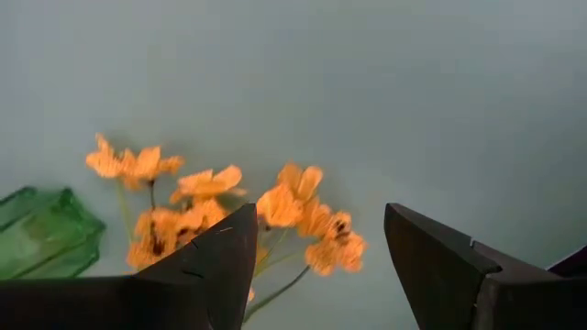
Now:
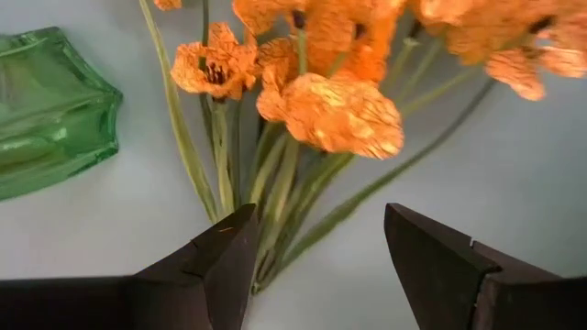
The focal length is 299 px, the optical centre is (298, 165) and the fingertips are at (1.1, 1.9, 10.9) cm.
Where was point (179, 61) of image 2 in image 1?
[139, 224]
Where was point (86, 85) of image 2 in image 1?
[83, 223]
